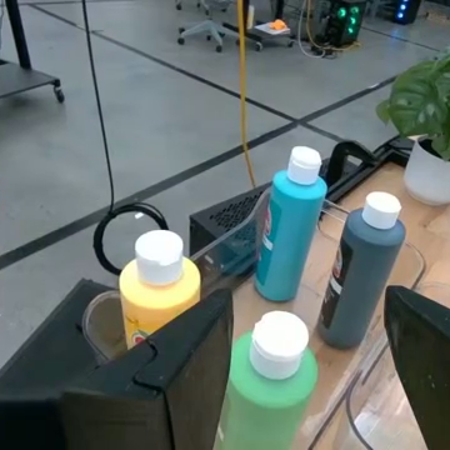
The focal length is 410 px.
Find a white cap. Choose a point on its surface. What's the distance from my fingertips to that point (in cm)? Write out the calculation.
Where the fingertips would meet: pixel (305, 299), depth ≈ 11.0 cm
White cap: pixel (280, 341), depth ≈ 19.6 cm
Ahead = object depth - fingertip depth = 19.6 - 11.0 = 8.6 cm
Right of the fingertips ≈ -0.4 cm
Down from the fingertips ≈ 3.6 cm
Distance = √(ahead² + right² + down²) = √(8.6² + (-0.4)² + 3.6²) = 9.3 cm
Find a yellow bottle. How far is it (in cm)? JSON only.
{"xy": [160, 276], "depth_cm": 23.7}
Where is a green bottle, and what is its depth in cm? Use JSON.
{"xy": [274, 366], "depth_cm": 19.9}
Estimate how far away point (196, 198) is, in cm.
203.5
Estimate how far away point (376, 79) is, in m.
3.912
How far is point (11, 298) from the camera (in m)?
1.413
